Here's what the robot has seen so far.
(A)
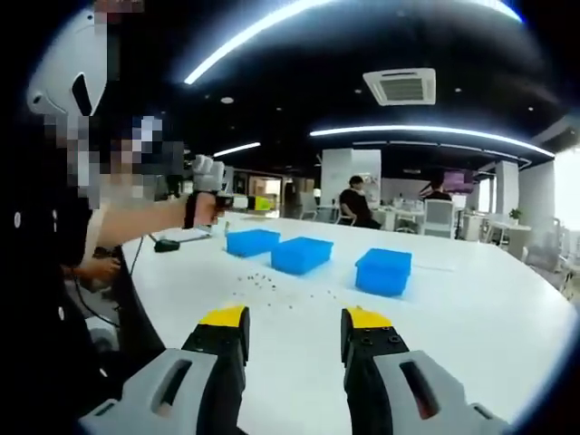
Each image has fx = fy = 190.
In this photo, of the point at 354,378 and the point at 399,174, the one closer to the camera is the point at 354,378.
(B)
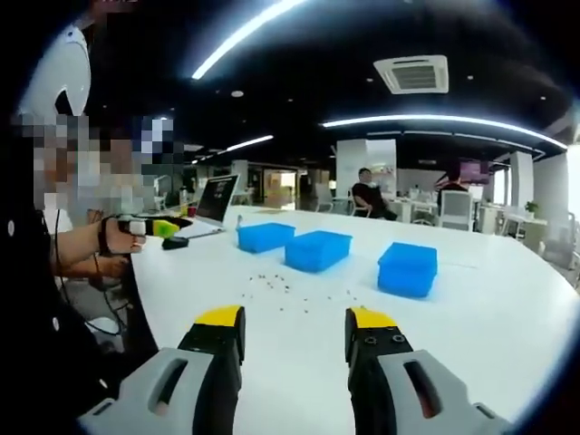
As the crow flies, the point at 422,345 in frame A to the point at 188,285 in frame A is 17 in.
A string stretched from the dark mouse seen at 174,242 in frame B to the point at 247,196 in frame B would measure 173 in.
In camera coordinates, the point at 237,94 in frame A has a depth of 103 in.
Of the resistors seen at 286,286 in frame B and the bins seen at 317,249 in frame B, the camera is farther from the bins.
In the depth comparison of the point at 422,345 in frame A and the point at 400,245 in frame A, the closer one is the point at 422,345 in frame A.
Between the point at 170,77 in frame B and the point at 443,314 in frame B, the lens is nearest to the point at 443,314 in frame B.
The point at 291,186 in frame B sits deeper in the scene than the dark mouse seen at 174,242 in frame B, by 166 in.
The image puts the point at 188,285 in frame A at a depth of 14 in.
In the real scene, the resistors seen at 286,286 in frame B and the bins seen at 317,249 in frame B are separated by 4 in, point to point.
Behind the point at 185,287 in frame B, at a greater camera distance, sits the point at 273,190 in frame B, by 176 in.
